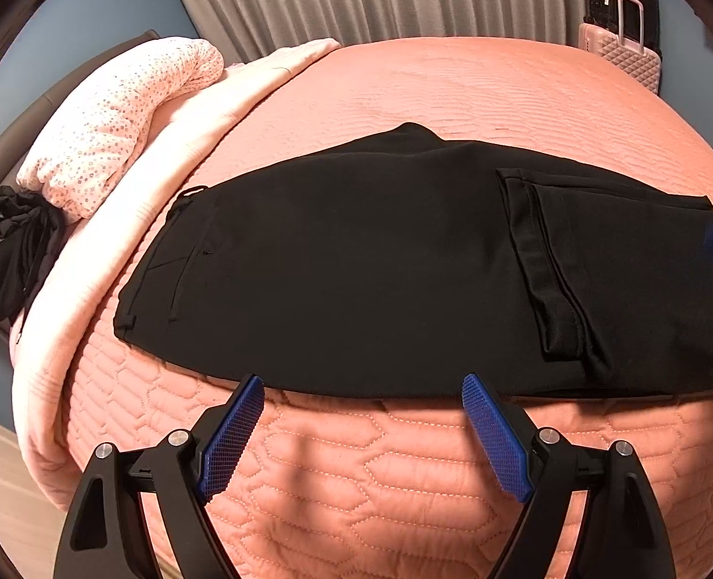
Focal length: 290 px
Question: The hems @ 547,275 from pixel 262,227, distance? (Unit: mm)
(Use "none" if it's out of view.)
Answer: 208 millimetres

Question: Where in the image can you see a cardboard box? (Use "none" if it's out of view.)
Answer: none

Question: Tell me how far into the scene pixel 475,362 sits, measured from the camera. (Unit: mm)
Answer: 135 millimetres

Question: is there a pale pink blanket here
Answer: yes

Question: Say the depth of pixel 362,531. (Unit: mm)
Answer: 107 millimetres

